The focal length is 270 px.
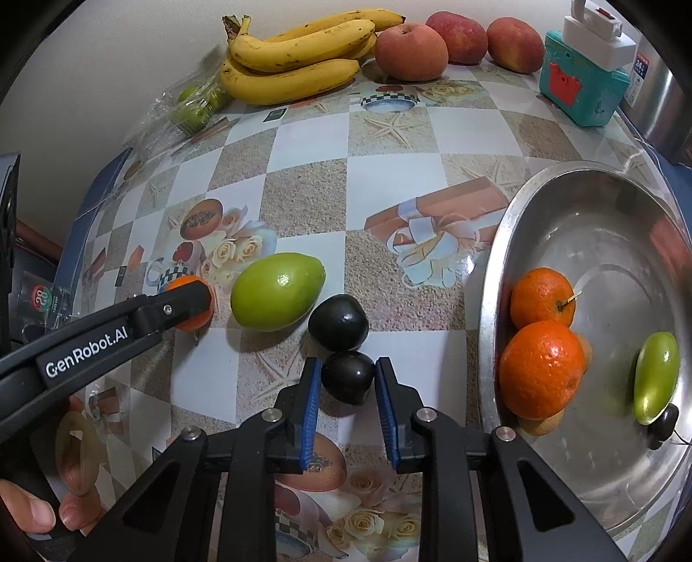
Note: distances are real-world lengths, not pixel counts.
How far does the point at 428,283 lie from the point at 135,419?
0.866ft

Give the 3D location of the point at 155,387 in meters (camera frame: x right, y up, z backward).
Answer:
(-0.154, -0.074, -0.168)

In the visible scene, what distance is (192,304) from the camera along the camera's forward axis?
13.1 centimetres

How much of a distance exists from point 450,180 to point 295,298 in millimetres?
124

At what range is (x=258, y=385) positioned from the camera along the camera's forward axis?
148 mm

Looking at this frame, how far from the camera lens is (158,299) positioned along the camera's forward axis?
0.352 ft

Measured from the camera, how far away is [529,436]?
100mm

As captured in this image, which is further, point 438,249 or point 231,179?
point 231,179

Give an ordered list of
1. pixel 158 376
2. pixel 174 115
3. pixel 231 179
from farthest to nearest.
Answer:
pixel 174 115 > pixel 231 179 > pixel 158 376

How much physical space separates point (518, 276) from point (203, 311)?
175mm

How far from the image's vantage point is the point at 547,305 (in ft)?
0.307

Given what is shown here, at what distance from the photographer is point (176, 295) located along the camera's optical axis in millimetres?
120

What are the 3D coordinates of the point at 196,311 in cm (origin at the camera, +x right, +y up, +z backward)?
(-8.5, -0.8, -13.4)

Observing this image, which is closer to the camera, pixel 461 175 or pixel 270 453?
pixel 270 453

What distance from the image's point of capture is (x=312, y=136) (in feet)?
0.629

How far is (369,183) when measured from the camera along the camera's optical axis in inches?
6.50

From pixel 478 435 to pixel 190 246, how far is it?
23.4 cm

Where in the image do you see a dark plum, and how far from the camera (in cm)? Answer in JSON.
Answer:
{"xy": [347, 375], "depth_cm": 11.6}
